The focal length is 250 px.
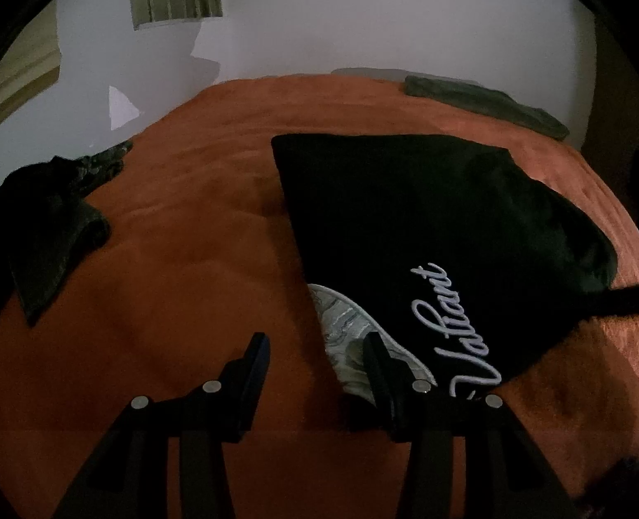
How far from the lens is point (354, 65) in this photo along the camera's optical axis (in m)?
0.80

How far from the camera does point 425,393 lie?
7.2cm

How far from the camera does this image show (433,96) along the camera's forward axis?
560 millimetres

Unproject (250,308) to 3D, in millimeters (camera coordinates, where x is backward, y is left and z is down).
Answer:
(-179, 51, 35)

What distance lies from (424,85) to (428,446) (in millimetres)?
835

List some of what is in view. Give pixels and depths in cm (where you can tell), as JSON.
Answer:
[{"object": "folded olive garment", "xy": [485, 103], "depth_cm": 53.0}, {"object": "black shirt", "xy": [420, 206]}, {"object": "grey marbled panel", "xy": [346, 334]}, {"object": "pale wall", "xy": [358, 34]}, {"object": "orange blanket", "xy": [172, 247]}, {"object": "dark crumpled garment", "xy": [48, 222]}]

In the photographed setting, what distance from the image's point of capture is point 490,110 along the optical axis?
1.707 ft

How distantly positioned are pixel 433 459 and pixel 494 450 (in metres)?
0.02

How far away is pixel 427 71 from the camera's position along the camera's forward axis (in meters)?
0.72

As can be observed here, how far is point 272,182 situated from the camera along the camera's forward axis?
279 mm

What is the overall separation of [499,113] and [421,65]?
0.39 metres

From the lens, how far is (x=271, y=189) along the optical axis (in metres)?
0.27

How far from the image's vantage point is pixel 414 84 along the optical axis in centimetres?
59.0

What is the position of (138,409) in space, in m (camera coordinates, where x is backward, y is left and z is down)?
(-0.061, 0.064, 0.053)
